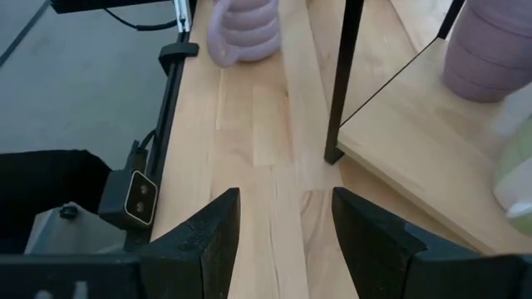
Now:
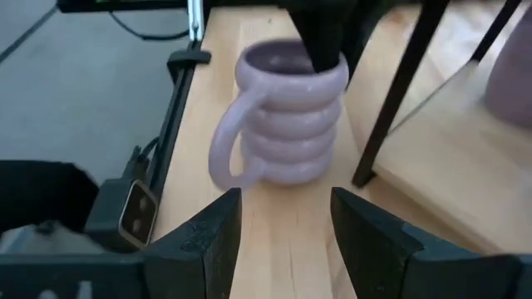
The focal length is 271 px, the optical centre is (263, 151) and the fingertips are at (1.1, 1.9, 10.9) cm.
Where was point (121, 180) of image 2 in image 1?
[123, 171]
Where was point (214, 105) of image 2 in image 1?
[203, 98]
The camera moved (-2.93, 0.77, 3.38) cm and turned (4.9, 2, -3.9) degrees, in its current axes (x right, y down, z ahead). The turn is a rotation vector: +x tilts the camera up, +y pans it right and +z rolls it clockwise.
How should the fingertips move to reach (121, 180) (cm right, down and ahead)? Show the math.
Match in image 1: (123, 171)
Lens distortion: small, but the shift is too small to rely on once the turn is undone
Depth by eye ≈ 20.6 cm
Right of the camera = (x - centre x) · depth / focal length = (121 - 263) · 20.6 / 271 = -10.8 cm
Down from the camera = (y - centre y) · depth / focal length = (180 - 151) · 20.6 / 271 = 2.2 cm
Offset = (right, down, depth) - fingertips = (-10.8, 2.2, 20.6) - (1.1, 1.9, 10.9) = (-11.9, 0.3, 9.7) cm
If I closed now, would that point be between the fingertips? no
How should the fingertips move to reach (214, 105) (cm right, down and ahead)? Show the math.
Match in image 1: (203, 98)
Lens distortion: small
Without the rotation = (203, 98) rotated by (-4.9, -2, 3.9) degrees = (197, 117)
Shift in x = 197 - 214 = -17 px
Pixels from centre = 197 - 263 = -66 px
Depth = (focal length · move right - pixels from centre · move ahead) / shift = (271 · (-2.93) - (-66) · 3.38) / (-17) = (-794.03 - (-223.08)) / (-17) = -570.95 / (-17) = 33.6 cm
Right of the camera = (x - centre x) · depth / focal length = (214 - 263) · 33.6 / 271 = -6.1 cm
Down from the camera = (y - centre y) · depth / focal length = (105 - 151) · 33.6 / 271 = -5.7 cm
Offset = (right, down, depth) - fingertips = (-6.1, -5.7, 33.6) - (1.1, 1.9, 10.9) = (-7.2, -7.6, 22.7) cm
If I closed now, would that point be between the fingertips? no
